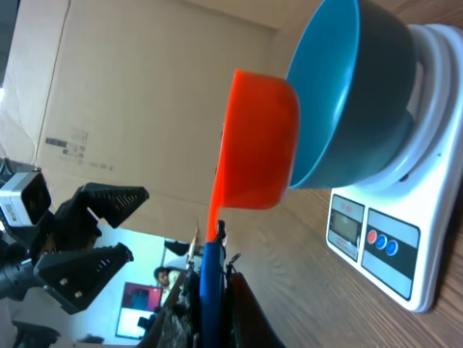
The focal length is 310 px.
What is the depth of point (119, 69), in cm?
101.9
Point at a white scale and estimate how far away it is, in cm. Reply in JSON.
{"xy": [391, 212], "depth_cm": 25.5}
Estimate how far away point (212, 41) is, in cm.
101.8
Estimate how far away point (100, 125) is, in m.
1.055
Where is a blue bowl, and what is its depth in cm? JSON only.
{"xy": [367, 120], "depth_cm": 20.3}
